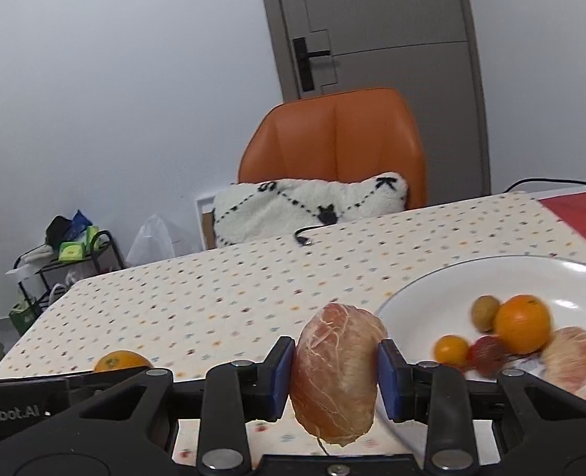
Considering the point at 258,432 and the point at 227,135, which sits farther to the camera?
the point at 227,135

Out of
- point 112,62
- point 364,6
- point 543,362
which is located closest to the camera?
point 543,362

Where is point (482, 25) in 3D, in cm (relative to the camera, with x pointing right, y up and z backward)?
(76.2, 90.4, -132.3)

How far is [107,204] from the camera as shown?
1.801m

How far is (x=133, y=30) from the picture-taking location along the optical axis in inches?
58.81

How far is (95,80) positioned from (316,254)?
5.478 feet

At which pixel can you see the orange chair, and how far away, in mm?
[335, 137], 941 mm

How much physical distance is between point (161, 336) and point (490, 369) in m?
0.300

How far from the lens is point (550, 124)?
1045 millimetres

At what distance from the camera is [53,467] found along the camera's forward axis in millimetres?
47

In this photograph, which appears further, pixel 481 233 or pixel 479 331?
pixel 481 233

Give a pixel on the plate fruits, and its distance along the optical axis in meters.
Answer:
(519, 331), 0.211 meters

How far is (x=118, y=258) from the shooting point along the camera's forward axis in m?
1.888

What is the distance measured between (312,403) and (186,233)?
170.1cm

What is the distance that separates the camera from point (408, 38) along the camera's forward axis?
146.3cm

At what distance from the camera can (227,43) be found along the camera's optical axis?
4.988ft

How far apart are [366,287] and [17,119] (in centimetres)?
212.7

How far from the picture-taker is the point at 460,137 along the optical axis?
1615 millimetres

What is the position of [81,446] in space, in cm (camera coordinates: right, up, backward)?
(-3.8, -3.5, -5.4)
